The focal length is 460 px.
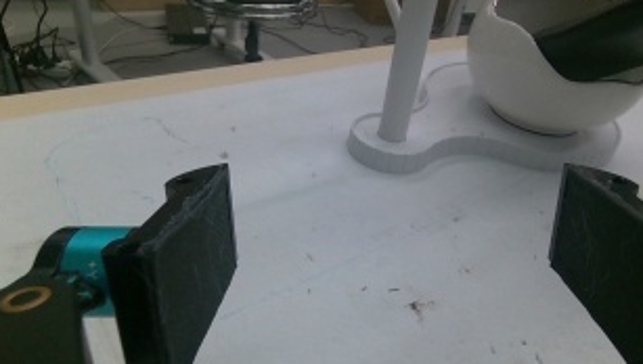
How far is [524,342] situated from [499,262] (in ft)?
0.17

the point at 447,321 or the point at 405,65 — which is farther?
the point at 405,65

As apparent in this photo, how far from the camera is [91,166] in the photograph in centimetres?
27.5

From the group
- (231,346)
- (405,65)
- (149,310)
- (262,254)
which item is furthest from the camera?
(405,65)

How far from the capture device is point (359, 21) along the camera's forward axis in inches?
101.14

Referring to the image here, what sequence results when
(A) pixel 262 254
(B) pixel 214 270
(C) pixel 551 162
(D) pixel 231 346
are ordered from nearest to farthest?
(B) pixel 214 270, (D) pixel 231 346, (A) pixel 262 254, (C) pixel 551 162

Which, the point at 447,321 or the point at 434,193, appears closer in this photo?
the point at 447,321

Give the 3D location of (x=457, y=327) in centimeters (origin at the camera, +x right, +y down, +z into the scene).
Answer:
(6.3, 6.7, 20.5)

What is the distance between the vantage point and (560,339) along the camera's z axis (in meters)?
0.20

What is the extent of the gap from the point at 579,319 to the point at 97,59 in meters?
1.76

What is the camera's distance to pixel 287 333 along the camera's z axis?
19.5 cm

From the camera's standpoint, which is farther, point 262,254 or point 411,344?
point 262,254

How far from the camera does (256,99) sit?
0.36 metres

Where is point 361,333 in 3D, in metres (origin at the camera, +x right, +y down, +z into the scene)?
(0.018, 0.067, 0.198)

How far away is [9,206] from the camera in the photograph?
241 millimetres

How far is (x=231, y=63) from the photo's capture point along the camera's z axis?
1.92m

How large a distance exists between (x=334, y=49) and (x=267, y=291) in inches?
82.50

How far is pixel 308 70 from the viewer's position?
0.42 m

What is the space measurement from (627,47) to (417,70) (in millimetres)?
120

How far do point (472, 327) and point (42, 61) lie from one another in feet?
6.14

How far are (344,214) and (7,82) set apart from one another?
1.49 metres

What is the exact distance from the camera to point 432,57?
0.47m

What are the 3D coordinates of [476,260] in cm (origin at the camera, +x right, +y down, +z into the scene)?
(8.4, 4.3, 24.1)
